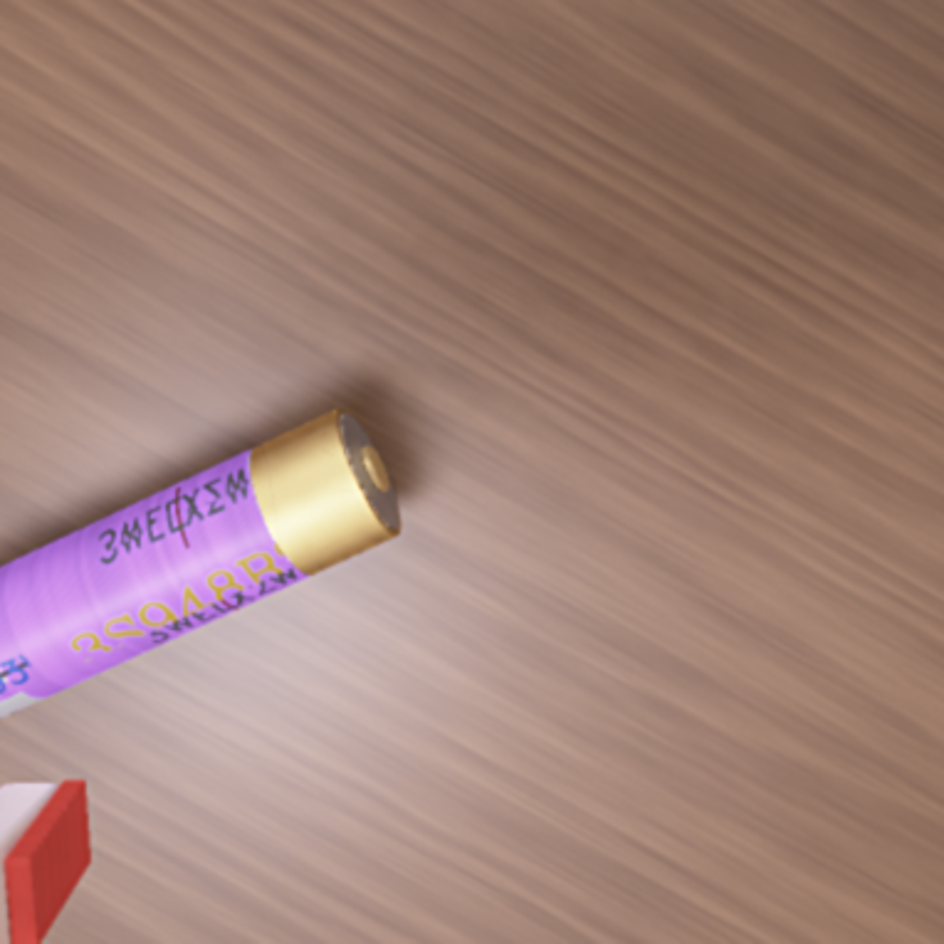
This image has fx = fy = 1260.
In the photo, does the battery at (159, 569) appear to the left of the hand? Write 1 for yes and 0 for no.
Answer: 1
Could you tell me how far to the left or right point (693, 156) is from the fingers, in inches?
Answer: right 1.0 in
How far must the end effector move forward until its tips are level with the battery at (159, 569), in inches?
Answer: 2.2 in
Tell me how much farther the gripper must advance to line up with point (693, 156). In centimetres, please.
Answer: 7.7 cm
